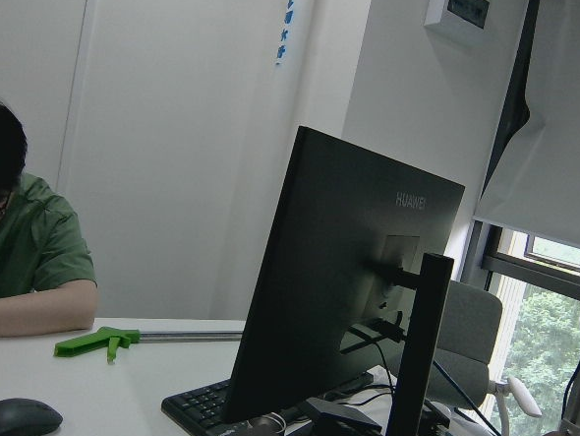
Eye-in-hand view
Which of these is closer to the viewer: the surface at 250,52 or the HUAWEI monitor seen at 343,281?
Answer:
HUAWEI monitor seen at 343,281
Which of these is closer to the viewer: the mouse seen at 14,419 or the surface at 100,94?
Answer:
mouse seen at 14,419
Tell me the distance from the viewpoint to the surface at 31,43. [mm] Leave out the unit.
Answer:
1878
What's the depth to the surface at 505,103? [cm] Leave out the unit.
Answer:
228.4
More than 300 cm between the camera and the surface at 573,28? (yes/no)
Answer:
no
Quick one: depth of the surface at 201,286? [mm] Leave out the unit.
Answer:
2442
